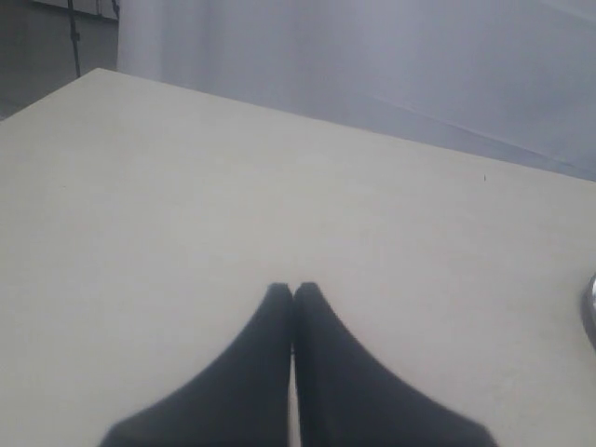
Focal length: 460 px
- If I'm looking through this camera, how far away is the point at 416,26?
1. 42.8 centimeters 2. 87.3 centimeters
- 2
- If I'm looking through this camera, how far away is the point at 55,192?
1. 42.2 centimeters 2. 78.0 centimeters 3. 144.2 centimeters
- 1
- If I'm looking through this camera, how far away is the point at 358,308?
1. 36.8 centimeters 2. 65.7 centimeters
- 1
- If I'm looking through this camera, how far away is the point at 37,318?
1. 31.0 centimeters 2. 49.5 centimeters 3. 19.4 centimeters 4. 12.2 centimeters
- 1
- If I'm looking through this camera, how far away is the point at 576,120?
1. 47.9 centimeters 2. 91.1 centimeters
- 2
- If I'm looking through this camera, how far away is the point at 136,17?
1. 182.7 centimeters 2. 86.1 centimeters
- 2
